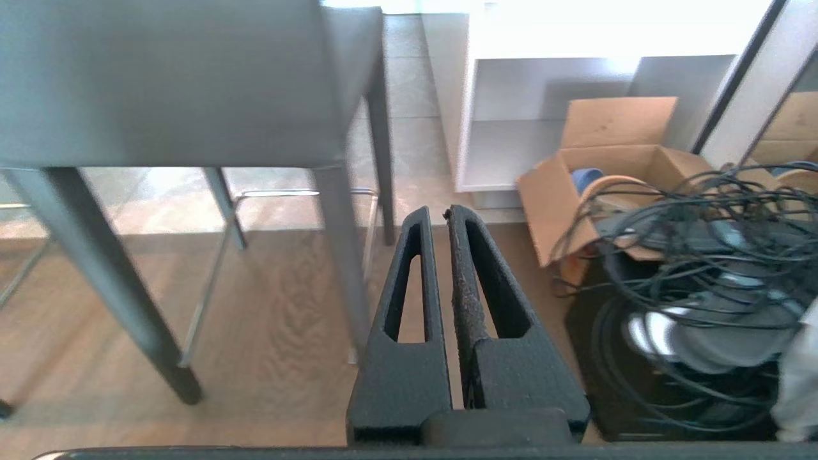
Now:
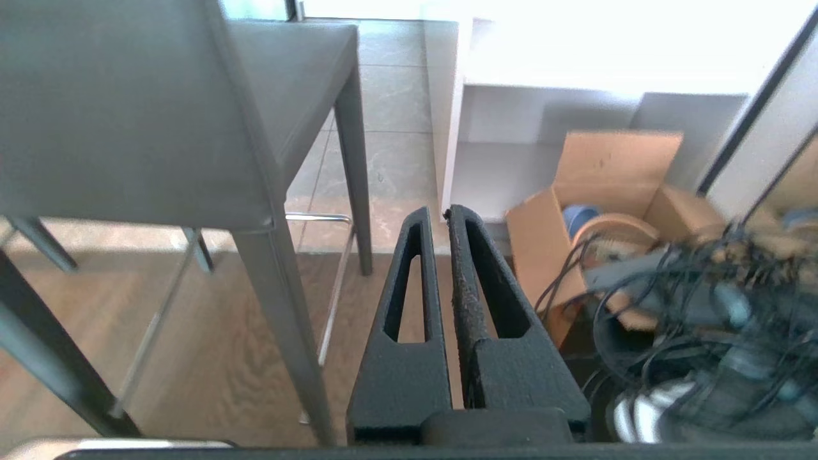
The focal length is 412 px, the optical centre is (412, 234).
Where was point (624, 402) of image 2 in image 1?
[636, 320]
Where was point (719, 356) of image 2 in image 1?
[719, 270]
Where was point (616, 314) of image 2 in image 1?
[625, 249]
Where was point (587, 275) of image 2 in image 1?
[596, 225]
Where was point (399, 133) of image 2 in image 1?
[408, 119]
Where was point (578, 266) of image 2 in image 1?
[587, 217]
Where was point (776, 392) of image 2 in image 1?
[766, 295]
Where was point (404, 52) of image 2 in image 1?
[404, 44]
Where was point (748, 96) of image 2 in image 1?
[735, 57]
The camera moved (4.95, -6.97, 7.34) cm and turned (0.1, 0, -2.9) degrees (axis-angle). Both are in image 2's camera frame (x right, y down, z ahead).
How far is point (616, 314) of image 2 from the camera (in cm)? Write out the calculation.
In image 1: (625, 249)
Lens distortion: small
Without the rotation = (625, 249) rotated by (-0.1, 0, 2.9) degrees = (624, 260)
Parallax in y = 260 - 314 = -54 px
Pixels from centre = 260 - 234 = 26 px
Depth = (focal length * move down - pixels from centre * move ahead) / parallax = (412 * (-6.97) - 26 * 7.34) / (-54) = (-2871.64 - 190.84) / (-54) = -3062.48 / (-54) = 56.7 cm
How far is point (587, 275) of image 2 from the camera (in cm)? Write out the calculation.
In image 1: (596, 225)
Lens distortion: small
Without the rotation = (596, 225) rotated by (-0.1, 0, 2.9) degrees = (596, 235)
Parallax in y = 235 - 275 = -40 px
Pixels from centre = 235 - 234 = 1 px
Depth = (focal length * move down - pixels from centre * move ahead) / parallax = (412 * (-6.97) - 1 * 7.34) / (-40) = (-2871.64 - 7.34) / (-40) = -2878.98 / (-40) = 72.0 cm
